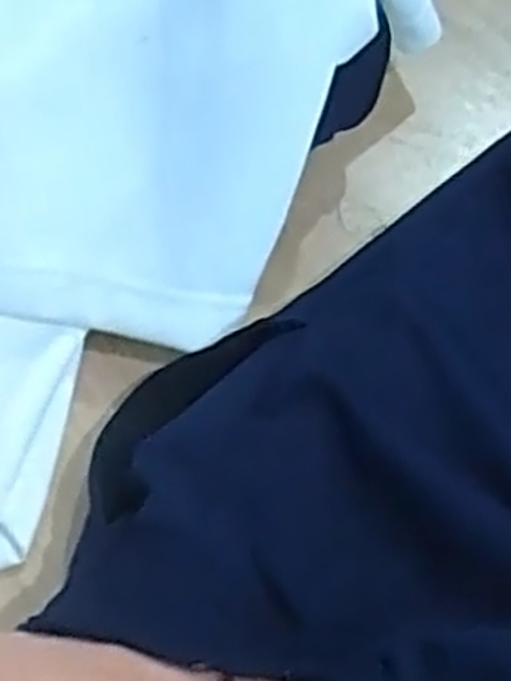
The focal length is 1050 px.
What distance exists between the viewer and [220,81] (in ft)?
1.294

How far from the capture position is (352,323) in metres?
0.415

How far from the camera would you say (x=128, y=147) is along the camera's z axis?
0.395 meters

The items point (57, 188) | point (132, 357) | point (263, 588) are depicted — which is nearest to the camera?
point (263, 588)

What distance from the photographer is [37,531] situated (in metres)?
0.402

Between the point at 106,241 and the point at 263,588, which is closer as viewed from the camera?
the point at 263,588

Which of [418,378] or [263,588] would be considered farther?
[418,378]

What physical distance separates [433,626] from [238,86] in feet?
0.682

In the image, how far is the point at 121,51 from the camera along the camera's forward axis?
38.4cm

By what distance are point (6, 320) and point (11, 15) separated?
0.380 ft

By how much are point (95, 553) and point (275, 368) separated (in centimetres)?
9.9

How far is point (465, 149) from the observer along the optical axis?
51.0cm

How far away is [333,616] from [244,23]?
0.709ft

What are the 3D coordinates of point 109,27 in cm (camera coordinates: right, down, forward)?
(-5.4, -11.5, 38.2)

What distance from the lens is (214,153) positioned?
0.404 metres

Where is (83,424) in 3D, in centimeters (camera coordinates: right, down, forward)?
(-6.8, 3.3, 42.3)

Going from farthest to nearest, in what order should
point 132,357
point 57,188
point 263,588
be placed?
point 132,357, point 57,188, point 263,588

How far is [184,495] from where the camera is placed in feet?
1.208

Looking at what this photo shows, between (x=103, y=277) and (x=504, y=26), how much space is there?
0.277 meters

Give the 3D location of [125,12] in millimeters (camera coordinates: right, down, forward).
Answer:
(-48, -120, 381)

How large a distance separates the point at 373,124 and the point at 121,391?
0.183m

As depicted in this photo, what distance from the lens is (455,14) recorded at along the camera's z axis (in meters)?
0.551
